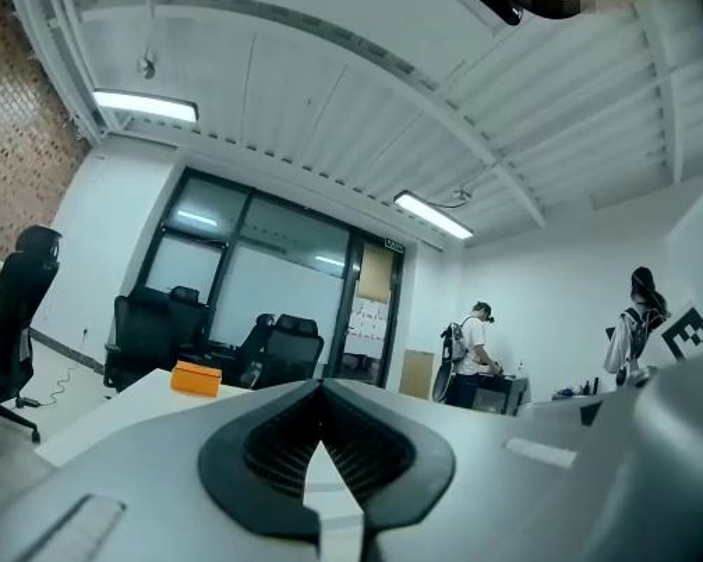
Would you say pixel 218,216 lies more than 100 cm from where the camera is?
yes
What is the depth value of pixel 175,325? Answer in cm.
159.6 cm
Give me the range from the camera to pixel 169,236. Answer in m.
1.894 m
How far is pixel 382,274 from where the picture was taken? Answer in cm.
329.3 cm
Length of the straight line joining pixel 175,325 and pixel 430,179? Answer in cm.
320.3 cm
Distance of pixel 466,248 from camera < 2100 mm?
no
